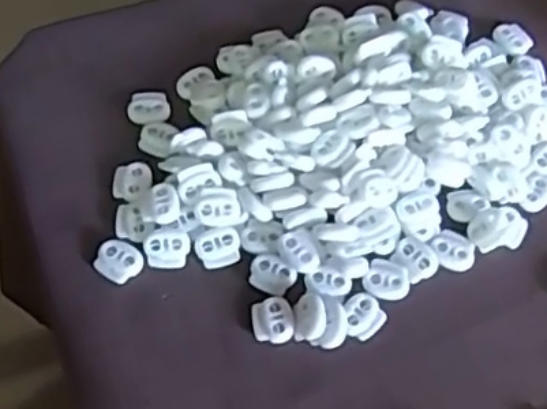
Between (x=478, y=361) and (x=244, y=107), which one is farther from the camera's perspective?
(x=244, y=107)

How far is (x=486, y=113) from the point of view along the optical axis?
42.6 cm

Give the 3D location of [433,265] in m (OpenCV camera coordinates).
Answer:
(0.078, 0.030, 0.393)

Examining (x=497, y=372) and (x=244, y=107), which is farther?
(x=244, y=107)

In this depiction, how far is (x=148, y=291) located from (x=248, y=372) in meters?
0.06

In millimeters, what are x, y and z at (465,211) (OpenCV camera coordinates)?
(98, 4, 410)

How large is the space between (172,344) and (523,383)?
6.44 inches

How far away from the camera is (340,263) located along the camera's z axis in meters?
0.38

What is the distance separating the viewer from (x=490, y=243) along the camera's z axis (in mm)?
398

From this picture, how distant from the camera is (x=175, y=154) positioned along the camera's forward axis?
412mm

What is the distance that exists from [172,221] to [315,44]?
0.13 meters

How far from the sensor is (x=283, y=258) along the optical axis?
0.39 meters

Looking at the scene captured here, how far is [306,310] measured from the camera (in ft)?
1.23

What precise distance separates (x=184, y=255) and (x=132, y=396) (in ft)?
0.23

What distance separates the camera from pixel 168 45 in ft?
1.48

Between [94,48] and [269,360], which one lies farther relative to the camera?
[94,48]

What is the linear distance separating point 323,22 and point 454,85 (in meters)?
0.09

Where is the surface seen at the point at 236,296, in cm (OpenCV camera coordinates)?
(-1.8, 4.4, 38.5)

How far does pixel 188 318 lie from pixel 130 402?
0.05 m

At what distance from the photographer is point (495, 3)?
48.7 cm

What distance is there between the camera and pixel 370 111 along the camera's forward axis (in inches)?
16.33
